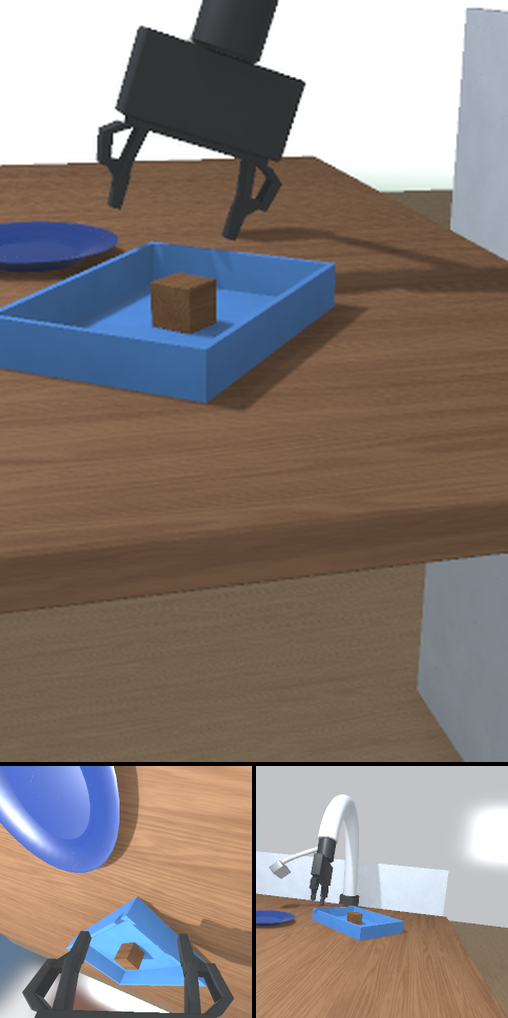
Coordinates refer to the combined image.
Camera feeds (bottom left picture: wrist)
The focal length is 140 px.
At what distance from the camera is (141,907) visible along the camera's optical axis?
0.168 m

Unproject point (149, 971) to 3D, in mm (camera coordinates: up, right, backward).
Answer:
(-165, 52, -275)

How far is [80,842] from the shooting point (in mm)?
153

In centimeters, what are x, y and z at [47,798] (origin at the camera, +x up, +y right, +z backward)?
(7.8, -6.4, -14.3)

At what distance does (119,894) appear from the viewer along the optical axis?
184 millimetres

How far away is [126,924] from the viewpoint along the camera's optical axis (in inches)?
8.43

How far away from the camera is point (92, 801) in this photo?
12.2 cm

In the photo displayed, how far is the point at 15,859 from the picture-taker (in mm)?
238

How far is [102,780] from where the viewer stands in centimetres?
10.4

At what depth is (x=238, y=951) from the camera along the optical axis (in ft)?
0.499

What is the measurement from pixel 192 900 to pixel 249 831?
0.073m
